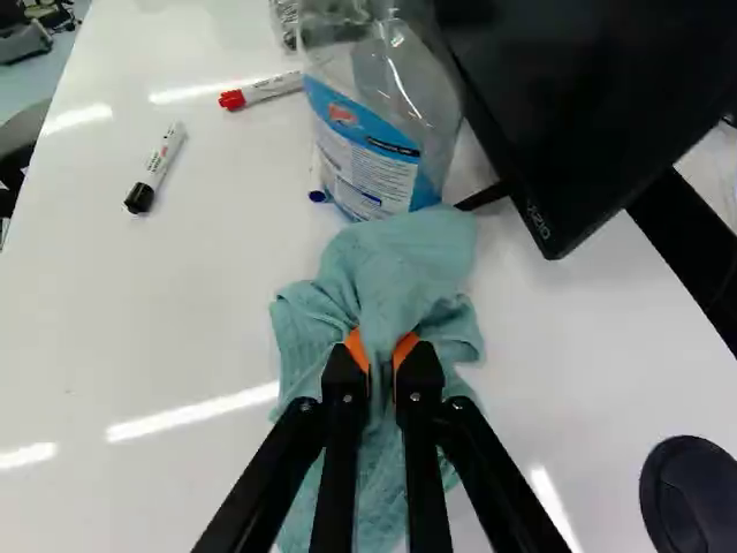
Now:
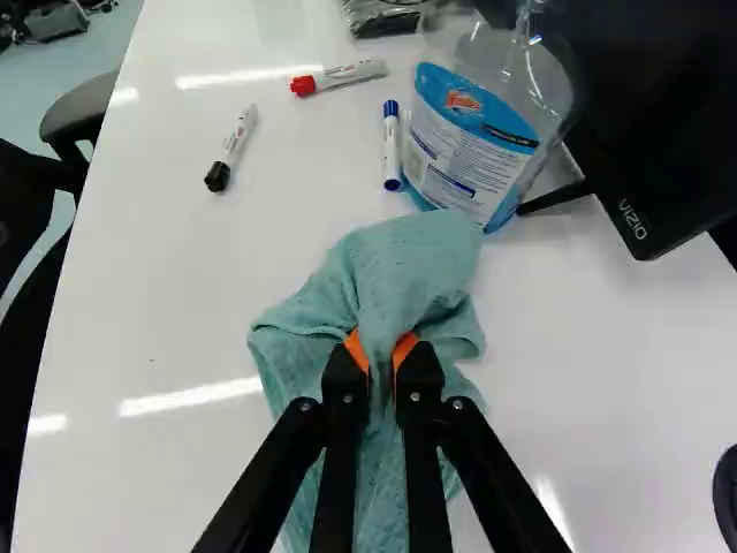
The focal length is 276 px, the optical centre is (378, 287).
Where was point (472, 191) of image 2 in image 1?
[379, 200]
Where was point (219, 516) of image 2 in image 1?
on the gripper
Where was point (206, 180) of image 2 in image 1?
[127, 203]
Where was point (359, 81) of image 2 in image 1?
[288, 93]
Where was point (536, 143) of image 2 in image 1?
[417, 152]
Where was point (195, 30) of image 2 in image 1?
[128, 51]
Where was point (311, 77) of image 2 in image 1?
[239, 91]
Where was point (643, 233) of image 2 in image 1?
[547, 233]
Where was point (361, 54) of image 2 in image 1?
[293, 65]
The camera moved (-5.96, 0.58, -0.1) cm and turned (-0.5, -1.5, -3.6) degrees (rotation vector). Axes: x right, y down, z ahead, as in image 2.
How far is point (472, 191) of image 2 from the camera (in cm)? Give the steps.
In image 1: (379, 200)
Lens distortion: small
With the camera's turn undone = (379, 200) rotated by (0.5, 1.5, 3.6) degrees = (392, 198)
Disparity in x = 392 - 472 = -80 px
Pixels from centre = 392 - 378 = 14 px
Depth = (focal length * move right - pixels from centre * move ahead) / disparity = (276 * (-5.96) - 14 * (-0.1)) / (-80) = (-1644.96 - (-1.4)) / (-80) = -1643.56 / (-80) = 20.5 cm
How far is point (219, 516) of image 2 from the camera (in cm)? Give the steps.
In image 1: it moves with the camera, so can't triangulate
Depth: about 8.3 cm
